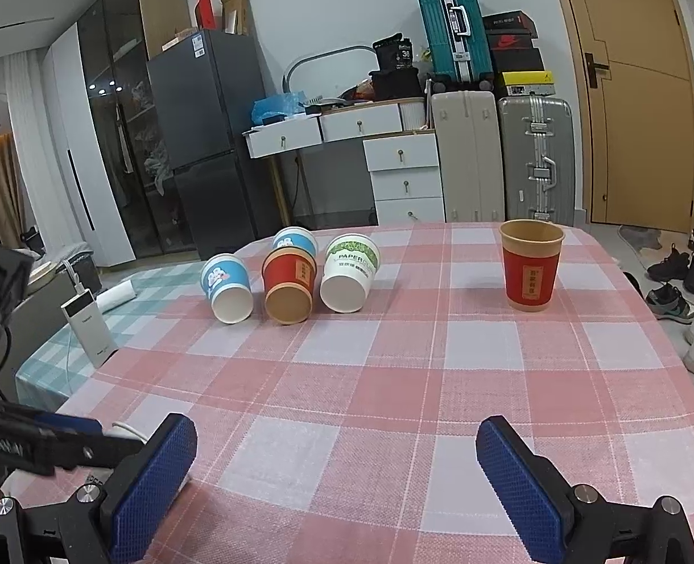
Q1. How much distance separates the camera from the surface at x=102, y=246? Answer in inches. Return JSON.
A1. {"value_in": 102.1}

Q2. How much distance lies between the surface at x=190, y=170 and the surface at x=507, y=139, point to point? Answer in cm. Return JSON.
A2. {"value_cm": 178.3}

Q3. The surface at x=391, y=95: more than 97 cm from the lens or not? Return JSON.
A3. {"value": true}

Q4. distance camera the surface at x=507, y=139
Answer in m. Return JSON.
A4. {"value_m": 1.410}

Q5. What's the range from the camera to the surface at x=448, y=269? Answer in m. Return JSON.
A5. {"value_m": 0.474}

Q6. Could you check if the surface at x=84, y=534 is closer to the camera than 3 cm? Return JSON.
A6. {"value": false}

